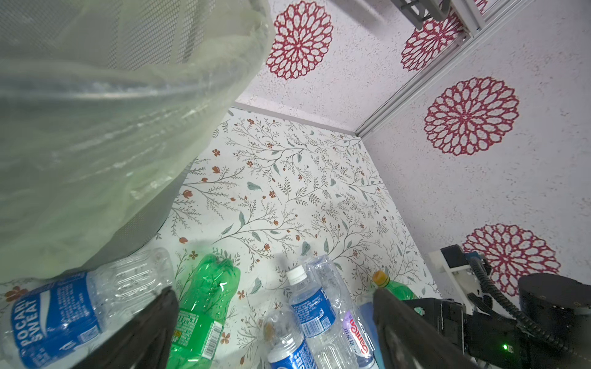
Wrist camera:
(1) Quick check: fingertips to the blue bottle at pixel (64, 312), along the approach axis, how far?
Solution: 4.9 cm
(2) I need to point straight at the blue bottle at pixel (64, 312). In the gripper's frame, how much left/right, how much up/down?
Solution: 18.7 cm left, 8.6 cm down
